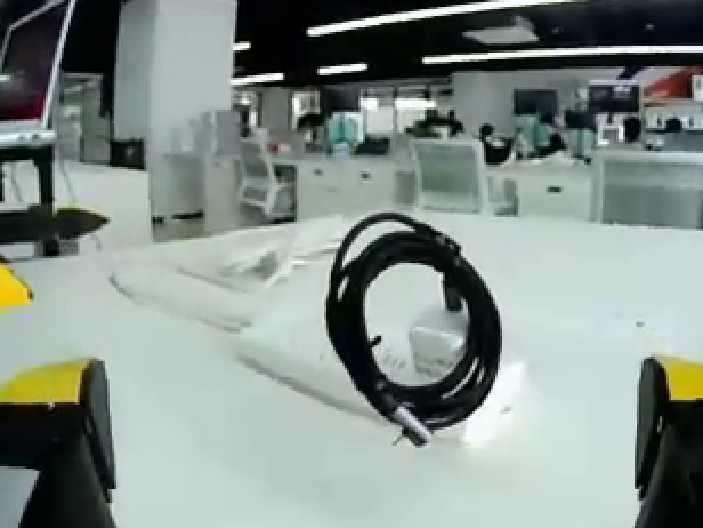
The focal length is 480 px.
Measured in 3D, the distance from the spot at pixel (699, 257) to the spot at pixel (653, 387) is 2.4 feet.
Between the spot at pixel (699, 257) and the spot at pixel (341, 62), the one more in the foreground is the spot at pixel (699, 257).
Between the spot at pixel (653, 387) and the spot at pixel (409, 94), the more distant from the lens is the spot at pixel (409, 94).
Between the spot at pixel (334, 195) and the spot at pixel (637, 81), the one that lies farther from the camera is the spot at pixel (637, 81).
